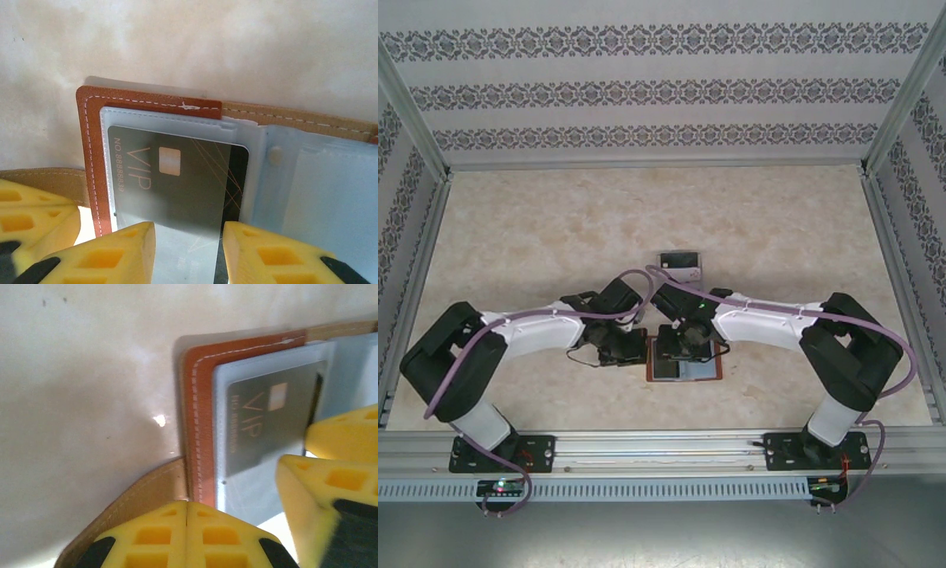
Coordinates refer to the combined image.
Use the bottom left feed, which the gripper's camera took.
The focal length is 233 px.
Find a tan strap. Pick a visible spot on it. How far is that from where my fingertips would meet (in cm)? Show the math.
Where the fingertips would meet: at (187, 512), depth: about 9.4 cm
Tan strap: at (136, 503), depth: about 8.7 cm
Forward = object depth - fingertip depth = 8.7 - 9.4 = -0.7 cm
Right of the fingertips: about -1.9 cm
Down from the fingertips: about -0.6 cm
Straight-line distance = sqrt(forward^2 + right^2 + down^2) = sqrt((-0.7)^2 + (-1.9)^2 + (-0.6)^2) = 2.1 cm
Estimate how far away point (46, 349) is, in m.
0.058
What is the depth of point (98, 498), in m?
0.082
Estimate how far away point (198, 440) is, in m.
0.087
